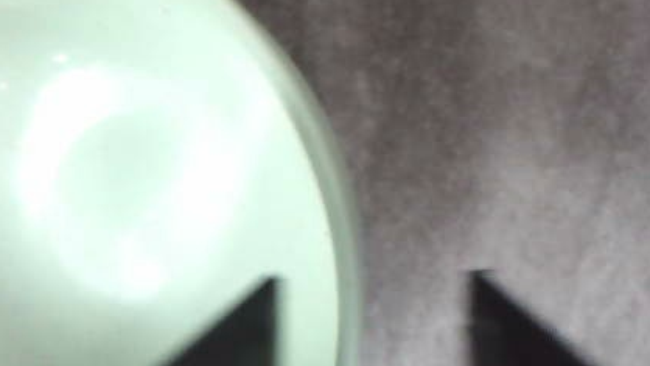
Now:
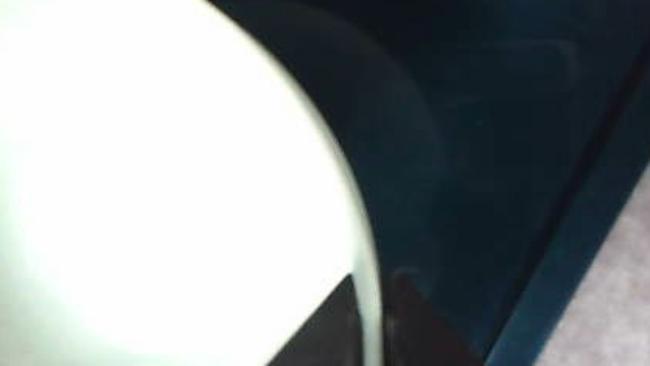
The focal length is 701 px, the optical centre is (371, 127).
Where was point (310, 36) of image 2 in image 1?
out of view
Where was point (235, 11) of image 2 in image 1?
out of view
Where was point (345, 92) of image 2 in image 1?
out of view
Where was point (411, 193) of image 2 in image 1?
out of view
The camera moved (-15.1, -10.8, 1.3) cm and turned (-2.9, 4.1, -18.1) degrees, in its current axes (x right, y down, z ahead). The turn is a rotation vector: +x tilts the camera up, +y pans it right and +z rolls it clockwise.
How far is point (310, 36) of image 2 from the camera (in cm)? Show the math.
In image 1: out of view, so can't triangulate
Depth ≈ 16.4 cm
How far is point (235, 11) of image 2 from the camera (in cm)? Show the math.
In image 1: out of view, so can't triangulate
Depth ≈ 16.7 cm
